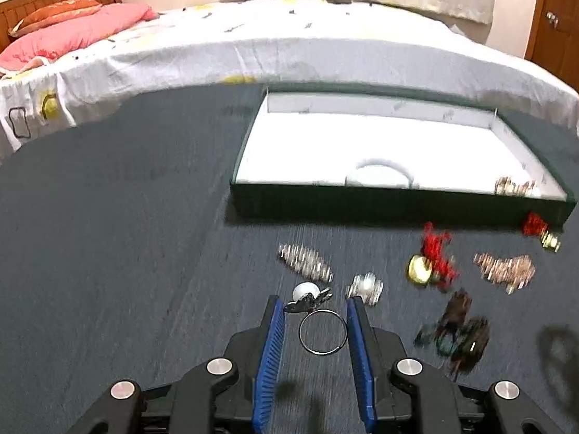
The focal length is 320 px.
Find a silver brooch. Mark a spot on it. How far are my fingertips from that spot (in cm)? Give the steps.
Where the fingertips would meet: pixel (316, 311), depth ~ 13.1 cm
Silver brooch: pixel (300, 258), depth ~ 21.8 cm
Forward = object depth - fingertip depth = 21.8 - 13.1 = 8.7 cm
Right of the fingertips ~ -1.1 cm
Down from the fingertips ~ -1.4 cm
Distance = sqrt(forward**2 + right**2 + down**2) = sqrt(8.7**2 + (-1.1)**2 + (-1.4)**2) = 8.9 cm
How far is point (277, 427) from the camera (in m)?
0.14
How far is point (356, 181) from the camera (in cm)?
28.8
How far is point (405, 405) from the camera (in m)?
0.07
